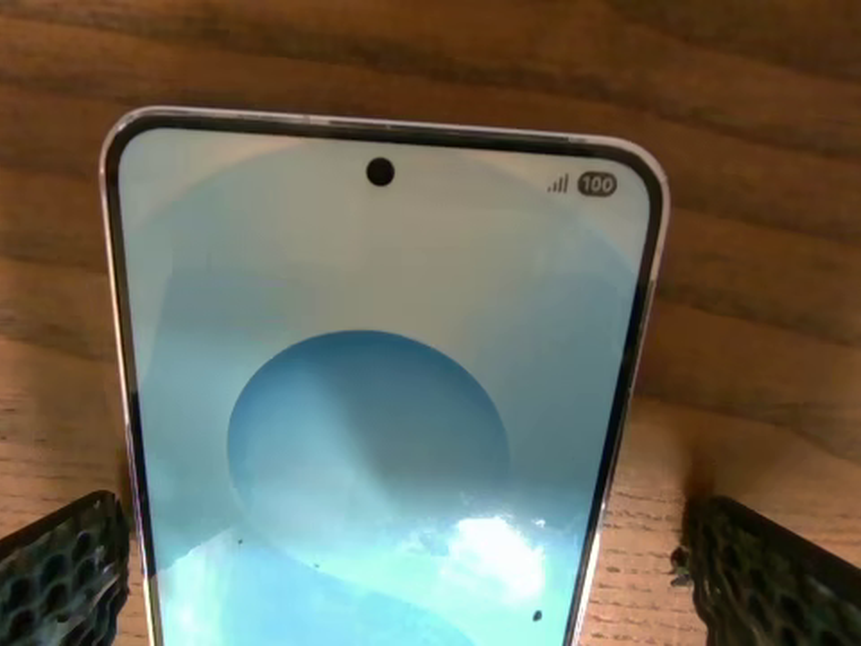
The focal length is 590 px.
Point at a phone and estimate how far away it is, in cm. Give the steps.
Position in the image: (384, 275)
Edge pixels: (122, 376), (632, 376)
Size in pixels = 632 − 122 = 510 px
Real size ≈ 7.0 cm
Depth = focal length × real size ÷ size in pixels = 590 × 7.0 ÷ 510 = 8.1 cm
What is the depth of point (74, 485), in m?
0.096
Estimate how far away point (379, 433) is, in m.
0.081
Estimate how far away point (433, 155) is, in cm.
7.0
